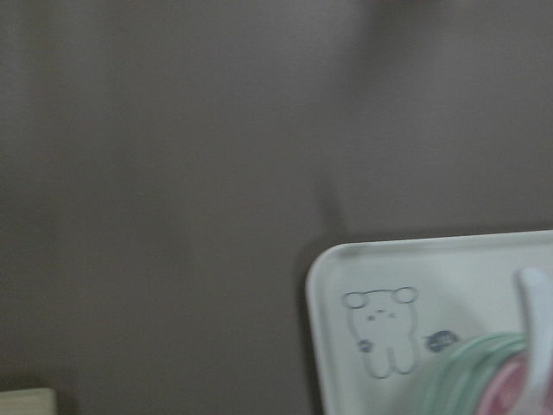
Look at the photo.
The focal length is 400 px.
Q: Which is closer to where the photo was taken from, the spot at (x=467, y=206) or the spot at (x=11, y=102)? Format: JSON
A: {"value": "spot at (x=11, y=102)"}
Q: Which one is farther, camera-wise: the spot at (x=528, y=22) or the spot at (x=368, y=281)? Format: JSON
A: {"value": "spot at (x=528, y=22)"}
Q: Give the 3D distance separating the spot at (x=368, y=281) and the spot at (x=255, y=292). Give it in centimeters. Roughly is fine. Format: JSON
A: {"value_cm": 9}
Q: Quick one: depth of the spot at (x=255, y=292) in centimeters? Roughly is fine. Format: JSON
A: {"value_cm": 29}
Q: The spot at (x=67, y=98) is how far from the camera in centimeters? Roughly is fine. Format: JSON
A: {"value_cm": 29}
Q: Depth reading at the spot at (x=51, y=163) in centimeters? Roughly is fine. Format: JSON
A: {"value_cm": 28}
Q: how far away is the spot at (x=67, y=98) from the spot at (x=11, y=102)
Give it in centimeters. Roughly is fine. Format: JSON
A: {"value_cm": 4}
